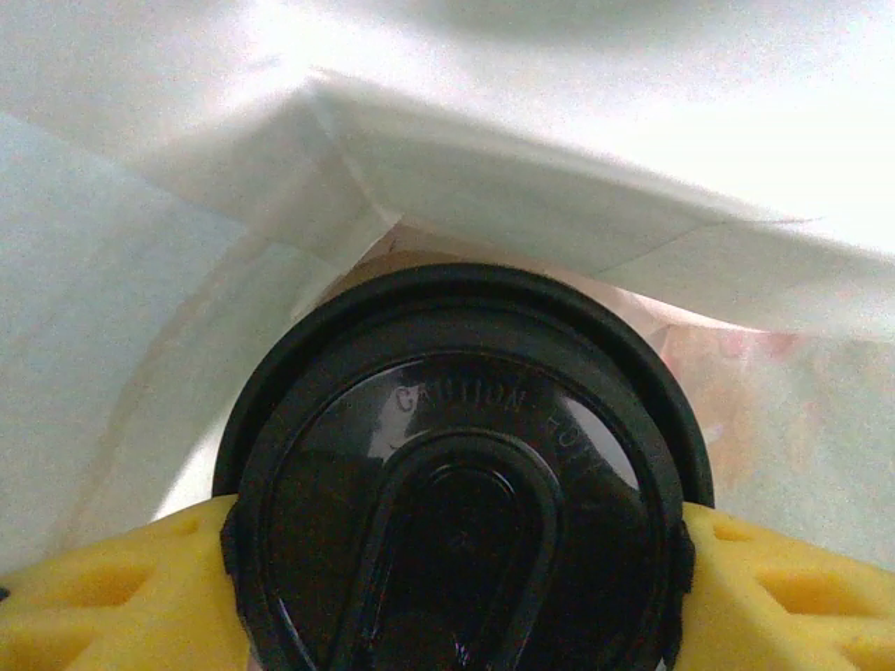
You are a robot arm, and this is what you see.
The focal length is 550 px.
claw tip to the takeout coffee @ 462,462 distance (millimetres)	19
